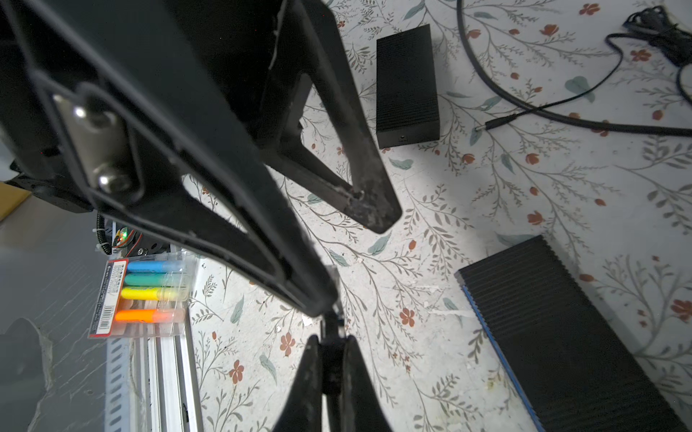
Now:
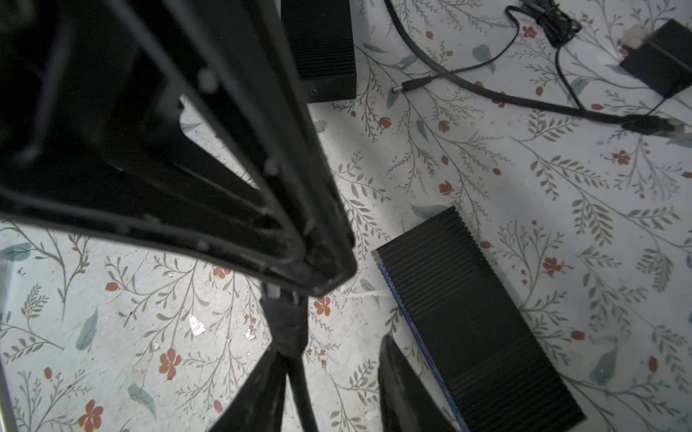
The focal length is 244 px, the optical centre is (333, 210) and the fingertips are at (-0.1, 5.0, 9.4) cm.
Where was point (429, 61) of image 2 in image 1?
[514, 100]
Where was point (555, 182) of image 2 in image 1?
[686, 214]
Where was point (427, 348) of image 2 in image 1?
[515, 374]
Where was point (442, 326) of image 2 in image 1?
[529, 351]
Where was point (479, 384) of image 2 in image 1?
[575, 418]
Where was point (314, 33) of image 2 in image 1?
[402, 92]
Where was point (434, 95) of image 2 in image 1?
[520, 130]
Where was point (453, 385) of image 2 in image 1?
[543, 412]
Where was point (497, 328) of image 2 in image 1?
[598, 364]
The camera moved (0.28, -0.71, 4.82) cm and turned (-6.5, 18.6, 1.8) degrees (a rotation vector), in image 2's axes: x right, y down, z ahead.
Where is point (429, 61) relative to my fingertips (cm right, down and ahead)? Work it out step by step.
Same point in image 1: (514, 100)
Lens distortion: small, but non-square pixels can throw off triangulation
Depth by eye ≈ 23.3 cm
Right of the camera ≈ 9.2 cm
Down from the camera ≈ -13.4 cm
From the fingertips = (right, down, depth) - fingertips = (9.2, -13.4, 23.3) - (-0.1, 5.0, 9.4) = (9.3, -18.4, 13.9) cm
If I closed now, would that point be between the fingertips? no
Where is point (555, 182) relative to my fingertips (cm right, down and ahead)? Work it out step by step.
Same point in image 1: (686, 214)
Lens distortion: small
Without the rotation = (686, 214) rotated by (6.5, -18.6, -1.8) degrees = (516, 182)
Shift in x = 516 - 555 = -39 px
Pixels from centre = 516 - 333 = 183 px
Depth = (focal length · move right - pixels from centre · move ahead) / shift = (244 · 0.28 - 183 · 4.82) / (-39) = (68.32 - 882.06) / (-39) = -813.74 / (-39) = 20.9 cm
Right of the camera ≈ 19.2 cm
Down from the camera ≈ -2.2 cm
From the fingertips = (right, down, depth) - fingertips = (19.2, -2.2, 20.9) - (-0.1, 5.0, 9.4) = (19.3, -7.2, 11.5) cm
If I closed now, would that point be between the fingertips? no
